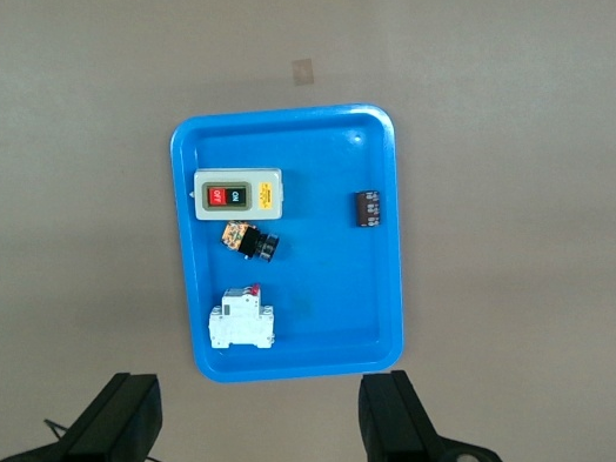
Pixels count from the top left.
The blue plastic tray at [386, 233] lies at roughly 22.0 inches from the camera.
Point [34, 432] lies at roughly 24.0 inches from the camera.
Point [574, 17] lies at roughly 21.7 inches from the camera.
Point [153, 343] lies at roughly 23.4 inches from the camera.
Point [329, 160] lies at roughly 22.2 inches from the camera.
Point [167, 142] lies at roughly 21.7 inches from the camera.
